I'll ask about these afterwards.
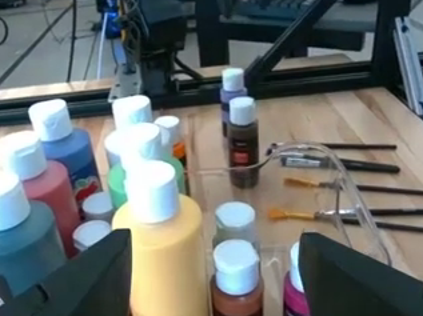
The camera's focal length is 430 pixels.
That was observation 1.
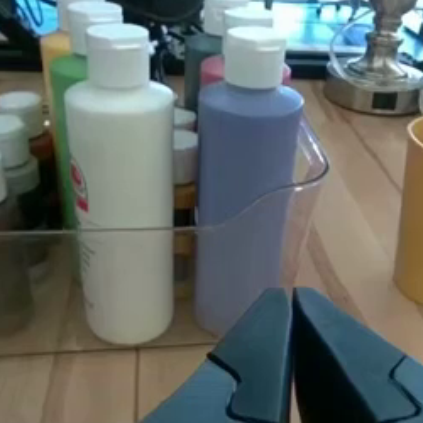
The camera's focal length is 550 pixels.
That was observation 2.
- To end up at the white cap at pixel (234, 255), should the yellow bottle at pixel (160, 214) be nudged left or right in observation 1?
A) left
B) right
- B) right
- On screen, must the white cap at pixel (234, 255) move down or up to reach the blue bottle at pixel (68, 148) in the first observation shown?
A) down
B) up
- B) up
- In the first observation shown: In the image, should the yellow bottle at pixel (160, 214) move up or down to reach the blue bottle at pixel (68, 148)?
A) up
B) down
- A) up
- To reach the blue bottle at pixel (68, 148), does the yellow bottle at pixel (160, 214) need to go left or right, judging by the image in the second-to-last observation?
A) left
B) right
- A) left
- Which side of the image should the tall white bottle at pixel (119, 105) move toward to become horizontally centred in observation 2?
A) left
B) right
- B) right
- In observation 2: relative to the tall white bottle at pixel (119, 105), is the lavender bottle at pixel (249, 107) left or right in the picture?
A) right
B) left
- A) right
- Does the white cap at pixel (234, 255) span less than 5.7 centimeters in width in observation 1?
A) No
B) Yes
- B) Yes
